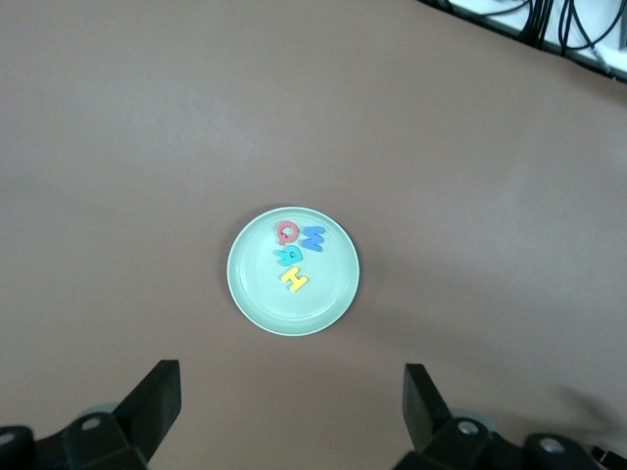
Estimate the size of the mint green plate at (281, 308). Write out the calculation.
True size ≈ 20.0 cm
Edges: (227, 271), (359, 271)
Size in pixels = 359 − 227 = 132 px
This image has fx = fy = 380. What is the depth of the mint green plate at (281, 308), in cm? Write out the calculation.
Depth = focal length × true size / size in pixels = 380 × 20.0 / 132 = 57.6 cm
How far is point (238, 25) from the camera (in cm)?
55.9
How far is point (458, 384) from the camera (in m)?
0.633
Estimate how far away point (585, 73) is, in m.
0.584
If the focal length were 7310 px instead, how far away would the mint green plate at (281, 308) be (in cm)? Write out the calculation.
Depth = focal length × true size / size in pixels = 7310 × 20.0 / 132 = 1107.6 cm
